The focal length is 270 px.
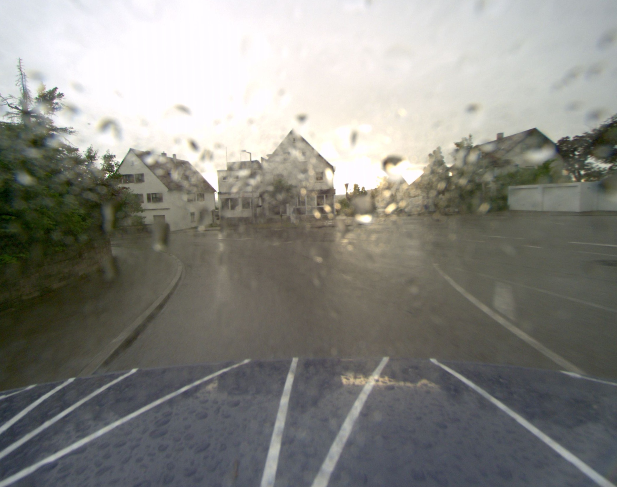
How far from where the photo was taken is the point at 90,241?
28.9 feet

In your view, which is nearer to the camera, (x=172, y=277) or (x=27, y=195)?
(x=27, y=195)

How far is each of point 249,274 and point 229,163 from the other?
1158 inches

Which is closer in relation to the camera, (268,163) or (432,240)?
(432,240)

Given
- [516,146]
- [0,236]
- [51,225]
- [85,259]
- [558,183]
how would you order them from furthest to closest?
[516,146] > [558,183] > [85,259] > [51,225] > [0,236]

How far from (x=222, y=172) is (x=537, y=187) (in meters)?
34.0

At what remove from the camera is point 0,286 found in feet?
16.2

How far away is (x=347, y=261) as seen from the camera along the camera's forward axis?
8801 mm

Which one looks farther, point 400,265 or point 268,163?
point 268,163

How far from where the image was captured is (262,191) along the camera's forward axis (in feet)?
109

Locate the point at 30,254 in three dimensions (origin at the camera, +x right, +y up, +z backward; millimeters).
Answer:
(-6381, -256, -5868)

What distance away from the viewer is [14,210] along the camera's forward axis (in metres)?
5.50

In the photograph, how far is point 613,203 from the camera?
23341 mm

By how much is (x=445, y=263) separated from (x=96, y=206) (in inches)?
478

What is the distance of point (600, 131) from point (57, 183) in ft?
169

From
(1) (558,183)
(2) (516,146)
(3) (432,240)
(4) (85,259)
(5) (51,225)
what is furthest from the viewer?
(2) (516,146)

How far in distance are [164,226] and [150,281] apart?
30.8 meters

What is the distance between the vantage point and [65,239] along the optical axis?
7.36 meters

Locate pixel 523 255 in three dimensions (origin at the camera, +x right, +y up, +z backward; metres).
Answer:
(6.07, -0.33, -7.96)

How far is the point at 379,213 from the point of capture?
33559mm

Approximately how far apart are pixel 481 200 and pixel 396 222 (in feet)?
42.8

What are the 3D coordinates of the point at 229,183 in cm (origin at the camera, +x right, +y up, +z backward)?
(-1018, 763, -3321)

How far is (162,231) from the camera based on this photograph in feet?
115
